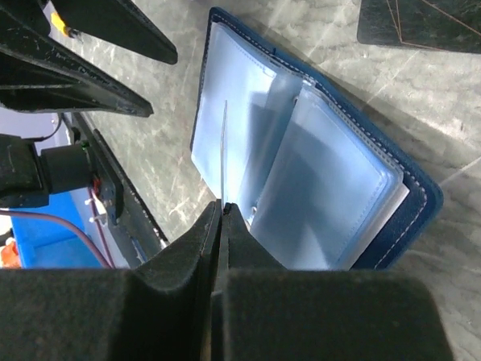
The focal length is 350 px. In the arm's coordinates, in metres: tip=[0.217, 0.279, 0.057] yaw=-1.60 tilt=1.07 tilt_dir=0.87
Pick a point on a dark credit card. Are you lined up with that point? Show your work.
Dark credit card: at (478, 14)
Spot straight below the gripper: (280, 194)
Offset right in the image ≈ 0.067 m
Offset up in the image ≈ 0.075 m
Image right, in the arm's axes = (cos(yaw), sin(yaw)) = (cos(-1.60), sin(-1.60)) = (-0.029, -1.000)
Image up, in the arm's axes = (-sin(yaw), cos(yaw)) = (1.000, -0.029)
Move = offset right × image right + offset up × image up = 0.067 × (-0.029, -1.000) + 0.075 × (1.000, -0.029) = (0.073, -0.069) m
New position = tip + move = (0.217, 0.279) + (0.073, -0.069) = (0.290, 0.210) m
Length of the move = √(0.073² + (-0.069)²) = 0.100 m
Lined up (within 0.02 m)? 0.100 ≥ 0.02, so no
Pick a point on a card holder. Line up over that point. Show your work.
Card holder: at (414, 209)
Spot straight below the gripper: (280, 194)
Offset right in the image ≈ 0.060 m
Offset up in the image ≈ 0.012 m (as if seen from straight overhead; perspective puts the point's pixel below the landing spot)
Image right, in the arm's axes = (cos(yaw), sin(yaw)) = (cos(-1.60), sin(-1.60)) = (-0.029, -1.000)
Image up, in the arm's axes = (-sin(yaw), cos(yaw)) = (1.000, -0.029)
Move = offset right × image right + offset up × image up = 0.060 × (-0.029, -1.000) + 0.012 × (1.000, -0.029) = (0.010, -0.060) m
New position = tip + move = (0.217, 0.279) + (0.010, -0.060) = (0.227, 0.219) m
Length of the move = √(0.010² + (-0.060)²) = 0.061 m
Lined up before moving (within 0.02 m)? 0.061 ≥ 0.02, so no
